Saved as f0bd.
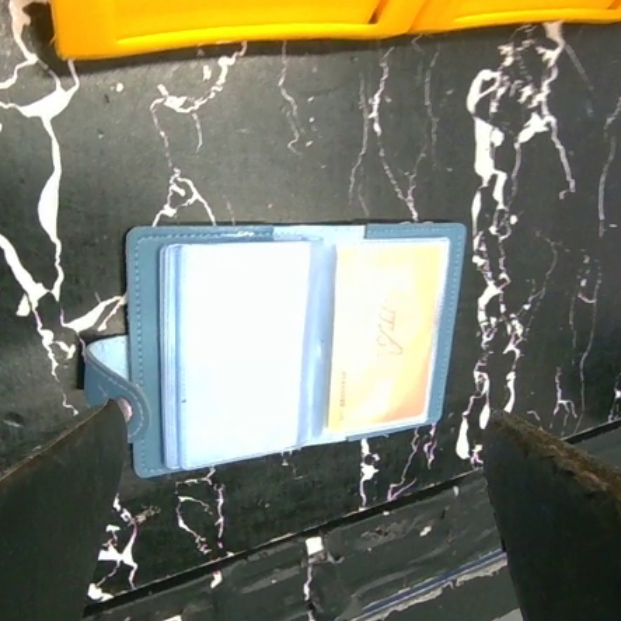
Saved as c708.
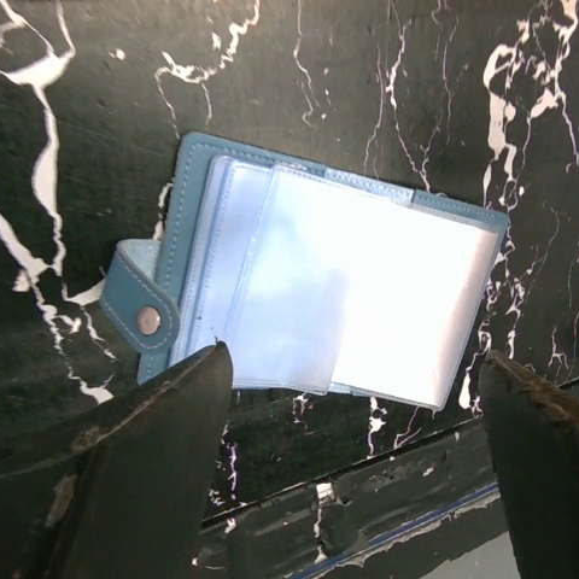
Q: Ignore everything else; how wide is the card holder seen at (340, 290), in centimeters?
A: 9.9
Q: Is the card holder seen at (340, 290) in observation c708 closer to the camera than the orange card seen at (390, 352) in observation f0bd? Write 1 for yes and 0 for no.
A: 1
